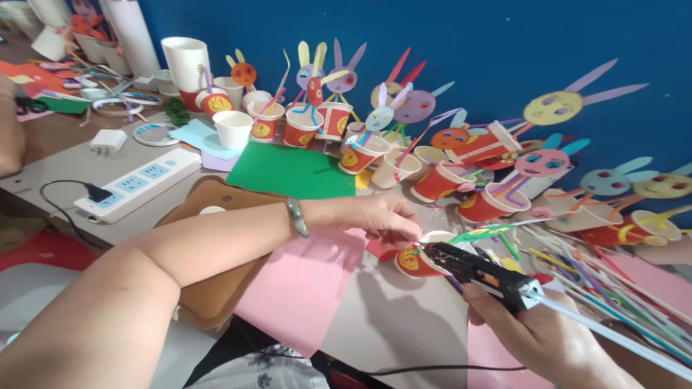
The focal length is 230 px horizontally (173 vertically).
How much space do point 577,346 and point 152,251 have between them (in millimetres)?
360

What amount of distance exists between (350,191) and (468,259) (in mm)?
258

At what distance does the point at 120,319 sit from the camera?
0.442ft

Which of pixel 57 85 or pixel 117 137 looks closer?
pixel 117 137

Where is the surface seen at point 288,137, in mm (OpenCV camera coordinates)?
(-120, -154, 471)

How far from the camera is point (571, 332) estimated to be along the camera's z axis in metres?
0.21

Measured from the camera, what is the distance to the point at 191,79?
0.40 meters

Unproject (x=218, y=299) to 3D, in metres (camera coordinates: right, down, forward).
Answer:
(-0.140, 0.155, 0.228)

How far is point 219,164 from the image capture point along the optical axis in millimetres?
395

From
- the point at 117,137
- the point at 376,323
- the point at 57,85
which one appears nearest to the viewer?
the point at 376,323

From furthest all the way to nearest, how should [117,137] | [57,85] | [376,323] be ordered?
[57,85] > [117,137] > [376,323]

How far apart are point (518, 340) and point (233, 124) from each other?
19.68 inches

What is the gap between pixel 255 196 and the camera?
0.30 m

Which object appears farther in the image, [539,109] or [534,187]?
[534,187]

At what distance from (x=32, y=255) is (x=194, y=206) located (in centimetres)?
63.3

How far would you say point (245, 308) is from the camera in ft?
0.84

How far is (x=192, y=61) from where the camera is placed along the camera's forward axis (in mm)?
378

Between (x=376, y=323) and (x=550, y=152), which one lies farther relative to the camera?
(x=550, y=152)

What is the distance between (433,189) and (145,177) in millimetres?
482

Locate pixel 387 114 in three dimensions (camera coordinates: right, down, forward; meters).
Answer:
(0.061, -0.177, 0.427)

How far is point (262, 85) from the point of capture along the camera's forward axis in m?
0.51

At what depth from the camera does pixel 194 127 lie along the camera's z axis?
0.44m

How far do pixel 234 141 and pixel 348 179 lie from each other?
9.65 inches
